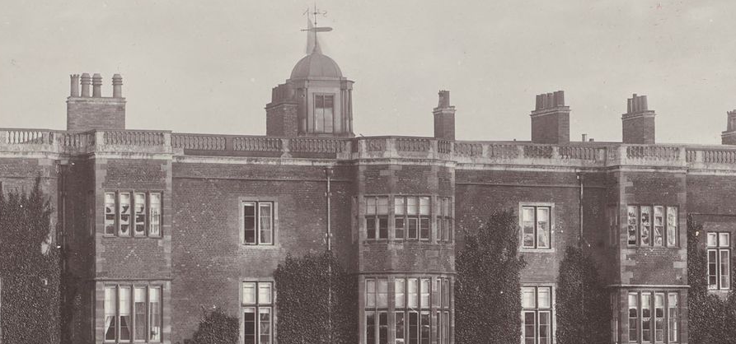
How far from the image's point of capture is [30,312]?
159 feet

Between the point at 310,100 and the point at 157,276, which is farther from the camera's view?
the point at 310,100

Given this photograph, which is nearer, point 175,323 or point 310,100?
point 175,323

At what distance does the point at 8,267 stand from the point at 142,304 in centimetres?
370

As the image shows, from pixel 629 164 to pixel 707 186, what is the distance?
3.04 m

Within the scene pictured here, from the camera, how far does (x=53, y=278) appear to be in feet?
160

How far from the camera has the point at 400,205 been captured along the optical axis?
166 feet

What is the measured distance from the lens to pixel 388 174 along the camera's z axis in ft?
166

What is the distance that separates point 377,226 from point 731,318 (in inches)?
448

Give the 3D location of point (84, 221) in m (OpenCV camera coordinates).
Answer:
(-7.62, 1.34, 49.13)

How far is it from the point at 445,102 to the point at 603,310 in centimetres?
790

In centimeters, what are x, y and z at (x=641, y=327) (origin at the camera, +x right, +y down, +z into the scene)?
(781, 444, 5265)

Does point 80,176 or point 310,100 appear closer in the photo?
point 80,176

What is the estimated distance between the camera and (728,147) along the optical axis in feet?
179

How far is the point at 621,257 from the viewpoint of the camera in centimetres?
5238

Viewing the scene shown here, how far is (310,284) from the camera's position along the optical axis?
5084 cm

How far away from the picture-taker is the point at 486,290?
52156 mm

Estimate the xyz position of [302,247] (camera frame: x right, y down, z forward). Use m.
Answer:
(-1.81, 2.09, 50.90)

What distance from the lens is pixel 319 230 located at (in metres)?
51.0

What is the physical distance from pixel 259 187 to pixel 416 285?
5119 mm

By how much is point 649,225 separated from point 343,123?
38.7ft
